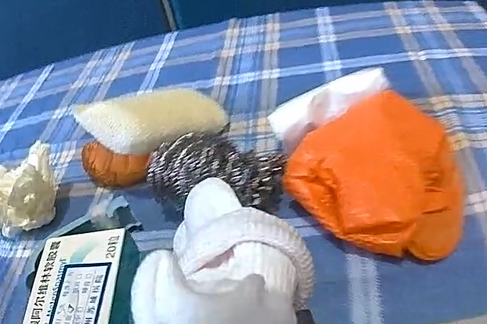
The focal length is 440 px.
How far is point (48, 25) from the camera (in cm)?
53.8
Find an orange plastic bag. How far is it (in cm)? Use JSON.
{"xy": [379, 181], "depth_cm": 19.0}
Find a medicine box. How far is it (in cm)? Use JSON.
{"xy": [75, 316], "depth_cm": 18.5}
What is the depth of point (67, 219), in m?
0.26
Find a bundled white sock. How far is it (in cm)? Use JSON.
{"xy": [223, 295], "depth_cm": 8.9}
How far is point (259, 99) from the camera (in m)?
0.30
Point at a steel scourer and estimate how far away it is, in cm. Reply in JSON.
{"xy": [215, 165], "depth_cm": 20.9}
